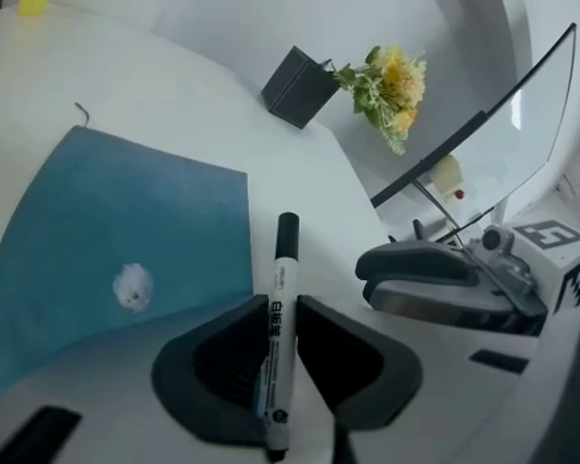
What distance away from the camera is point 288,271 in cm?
12.7

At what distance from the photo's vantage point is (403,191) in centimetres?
125.8

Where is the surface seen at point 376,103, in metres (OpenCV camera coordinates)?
(0.138, -0.195, 0.257)

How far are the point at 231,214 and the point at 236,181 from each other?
0.04m

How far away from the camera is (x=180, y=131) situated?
0.17 metres

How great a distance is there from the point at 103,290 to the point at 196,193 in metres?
0.09

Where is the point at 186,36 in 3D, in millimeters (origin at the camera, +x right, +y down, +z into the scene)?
(-271, -502, 330)

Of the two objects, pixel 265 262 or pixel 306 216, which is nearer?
pixel 265 262

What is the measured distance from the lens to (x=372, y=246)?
0.30 m

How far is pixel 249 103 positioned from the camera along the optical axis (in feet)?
0.96

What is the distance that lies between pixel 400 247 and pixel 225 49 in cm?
62.2

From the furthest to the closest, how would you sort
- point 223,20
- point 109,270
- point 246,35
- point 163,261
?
point 246,35, point 223,20, point 163,261, point 109,270

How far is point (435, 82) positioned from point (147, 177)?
1.00 meters

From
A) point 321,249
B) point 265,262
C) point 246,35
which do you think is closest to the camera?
point 265,262

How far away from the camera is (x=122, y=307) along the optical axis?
0.264 ft

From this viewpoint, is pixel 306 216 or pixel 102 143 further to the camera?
pixel 306 216

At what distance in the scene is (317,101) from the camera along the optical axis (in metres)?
0.32

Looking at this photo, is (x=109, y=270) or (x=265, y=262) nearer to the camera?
(x=109, y=270)

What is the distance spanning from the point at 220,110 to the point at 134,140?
0.14 m

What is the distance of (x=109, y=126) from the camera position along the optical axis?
0.388 feet

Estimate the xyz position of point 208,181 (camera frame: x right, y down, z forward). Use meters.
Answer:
(-0.065, -0.039, 0.149)

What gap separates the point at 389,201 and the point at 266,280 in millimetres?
1419

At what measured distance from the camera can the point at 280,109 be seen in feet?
1.05
